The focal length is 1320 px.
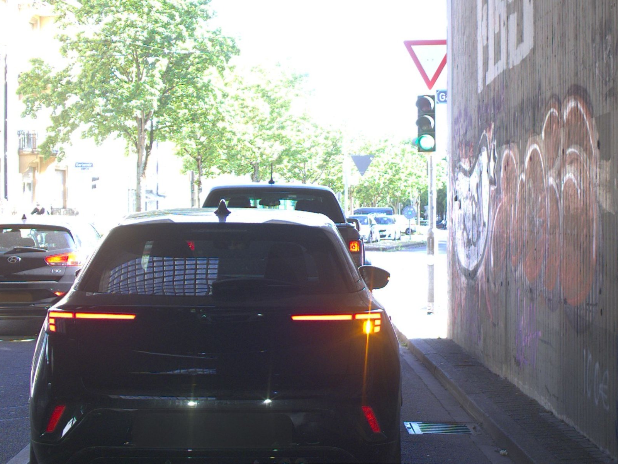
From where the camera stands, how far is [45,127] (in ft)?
208

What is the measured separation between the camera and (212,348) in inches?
231

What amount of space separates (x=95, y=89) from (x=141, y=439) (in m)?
52.3

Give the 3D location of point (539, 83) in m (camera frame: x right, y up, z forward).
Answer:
(1.77, 1.13, 10.15)

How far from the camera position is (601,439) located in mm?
8109

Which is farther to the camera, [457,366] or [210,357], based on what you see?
[457,366]

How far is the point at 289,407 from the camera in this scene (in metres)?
5.85

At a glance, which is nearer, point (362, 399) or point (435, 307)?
point (362, 399)

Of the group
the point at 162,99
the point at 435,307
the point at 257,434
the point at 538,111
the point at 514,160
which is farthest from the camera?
the point at 162,99

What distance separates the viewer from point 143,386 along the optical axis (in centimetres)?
582

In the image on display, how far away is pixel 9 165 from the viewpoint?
195 feet

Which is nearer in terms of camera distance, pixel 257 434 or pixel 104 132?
pixel 257 434

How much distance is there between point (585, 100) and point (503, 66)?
11.5 feet

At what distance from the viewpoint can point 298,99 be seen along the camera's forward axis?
75476 millimetres

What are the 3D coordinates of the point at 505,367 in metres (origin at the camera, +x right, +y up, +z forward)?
(1.74, -1.19, 11.72)

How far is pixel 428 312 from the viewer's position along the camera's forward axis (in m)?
19.6

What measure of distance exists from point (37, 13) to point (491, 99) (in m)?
51.2

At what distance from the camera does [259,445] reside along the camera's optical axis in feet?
19.0

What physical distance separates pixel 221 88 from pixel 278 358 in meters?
49.9

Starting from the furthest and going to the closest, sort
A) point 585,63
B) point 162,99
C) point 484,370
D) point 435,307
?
point 162,99, point 435,307, point 484,370, point 585,63

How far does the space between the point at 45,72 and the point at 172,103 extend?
213 inches

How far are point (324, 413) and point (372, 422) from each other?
230 mm

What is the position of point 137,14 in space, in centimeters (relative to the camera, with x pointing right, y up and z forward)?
(-678, 855, 5240)
